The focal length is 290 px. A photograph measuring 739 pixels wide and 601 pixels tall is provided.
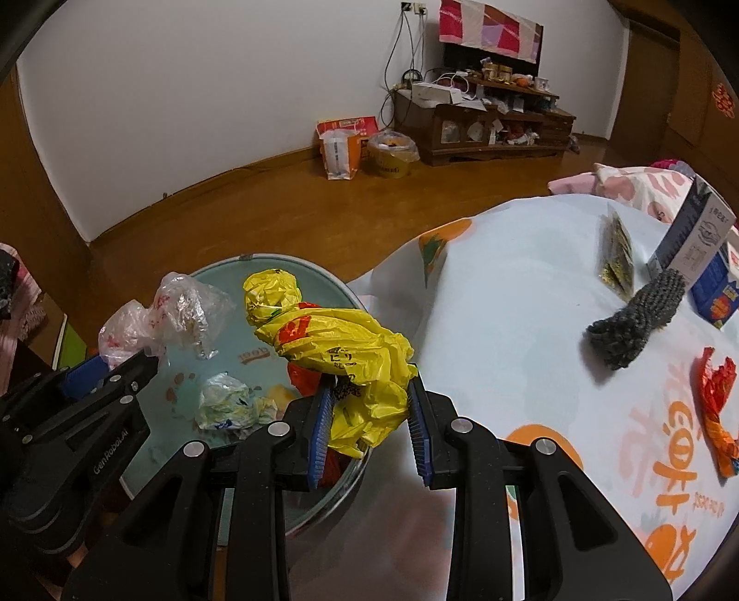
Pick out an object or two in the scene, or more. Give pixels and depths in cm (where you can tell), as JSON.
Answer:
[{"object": "table", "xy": [508, 323], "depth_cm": 16.1}, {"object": "small dark packet", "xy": [617, 252]}, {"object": "red-orange wrapper", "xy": [713, 407]}, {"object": "whitish wad", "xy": [230, 408], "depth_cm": 26.2}, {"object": "basin", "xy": [355, 481], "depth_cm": 12.4}, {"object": "wadded yellow plastic bag", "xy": [323, 342], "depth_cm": 10.3}]

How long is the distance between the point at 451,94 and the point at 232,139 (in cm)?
128.8

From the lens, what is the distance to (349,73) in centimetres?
130.8

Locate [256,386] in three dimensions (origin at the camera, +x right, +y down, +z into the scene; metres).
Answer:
(-0.132, 0.100, 0.319)

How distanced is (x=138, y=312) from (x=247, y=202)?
1471mm

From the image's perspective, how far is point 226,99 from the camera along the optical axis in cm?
118.4

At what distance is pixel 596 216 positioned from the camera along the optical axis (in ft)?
0.728

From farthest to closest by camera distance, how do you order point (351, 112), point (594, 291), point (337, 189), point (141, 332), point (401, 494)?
point (351, 112) > point (337, 189) > point (594, 291) > point (141, 332) > point (401, 494)

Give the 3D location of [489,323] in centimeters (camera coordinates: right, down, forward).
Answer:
(7.5, 1.2, 16.2)

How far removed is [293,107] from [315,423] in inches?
72.20

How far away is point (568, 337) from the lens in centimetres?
15.2

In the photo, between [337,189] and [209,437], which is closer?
[209,437]

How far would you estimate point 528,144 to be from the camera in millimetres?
1589

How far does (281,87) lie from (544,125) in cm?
184.5

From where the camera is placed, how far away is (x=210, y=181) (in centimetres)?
150.7

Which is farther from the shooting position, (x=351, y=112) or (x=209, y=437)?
(x=351, y=112)

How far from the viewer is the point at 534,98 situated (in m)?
1.398

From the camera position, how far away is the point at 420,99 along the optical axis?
1.282 m
